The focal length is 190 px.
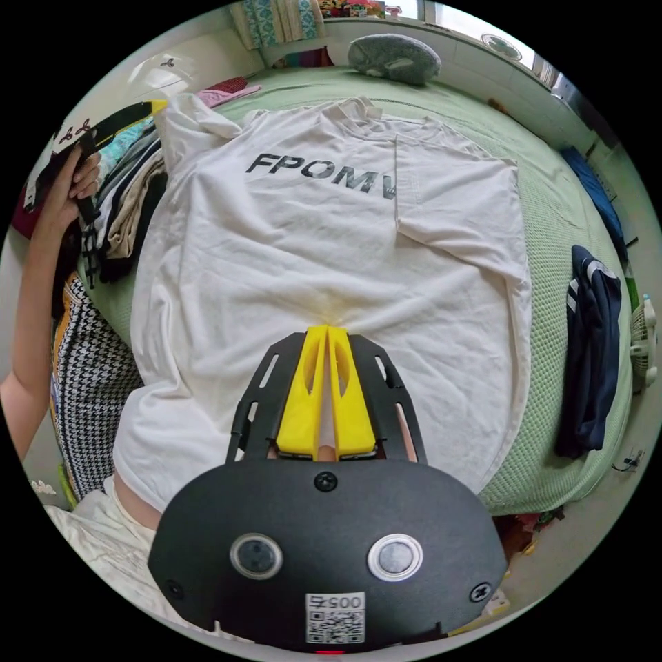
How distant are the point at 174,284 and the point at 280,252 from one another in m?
0.155

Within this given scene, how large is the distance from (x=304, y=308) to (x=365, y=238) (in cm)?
9.5

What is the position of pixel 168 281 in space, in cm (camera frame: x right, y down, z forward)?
(-22.3, -7.0, 20.0)

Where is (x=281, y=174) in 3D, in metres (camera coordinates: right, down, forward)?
(-0.070, -0.215, 0.203)

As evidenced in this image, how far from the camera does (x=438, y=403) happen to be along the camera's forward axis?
0.475ft

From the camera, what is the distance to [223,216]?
199mm

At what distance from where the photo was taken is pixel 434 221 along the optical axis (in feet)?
0.561

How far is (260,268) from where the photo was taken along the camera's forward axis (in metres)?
0.183

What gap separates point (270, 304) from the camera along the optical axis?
174 millimetres

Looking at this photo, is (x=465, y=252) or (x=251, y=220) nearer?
(x=465, y=252)

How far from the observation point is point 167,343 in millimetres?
194

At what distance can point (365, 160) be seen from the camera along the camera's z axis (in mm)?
196

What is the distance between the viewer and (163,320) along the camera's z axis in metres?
0.197

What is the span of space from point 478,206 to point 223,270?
317mm

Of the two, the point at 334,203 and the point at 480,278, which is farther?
the point at 334,203

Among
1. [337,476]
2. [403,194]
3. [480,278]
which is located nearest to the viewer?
[337,476]

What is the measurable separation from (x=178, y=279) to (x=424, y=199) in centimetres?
31.8

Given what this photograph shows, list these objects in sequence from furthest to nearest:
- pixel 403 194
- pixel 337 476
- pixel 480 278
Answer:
1. pixel 403 194
2. pixel 480 278
3. pixel 337 476

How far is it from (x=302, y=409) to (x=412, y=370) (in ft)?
0.376

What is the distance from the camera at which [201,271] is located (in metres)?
0.192

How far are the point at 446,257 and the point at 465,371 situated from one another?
111 millimetres

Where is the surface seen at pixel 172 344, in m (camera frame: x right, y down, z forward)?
(-0.200, 0.014, 0.191)

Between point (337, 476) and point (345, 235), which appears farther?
point (345, 235)
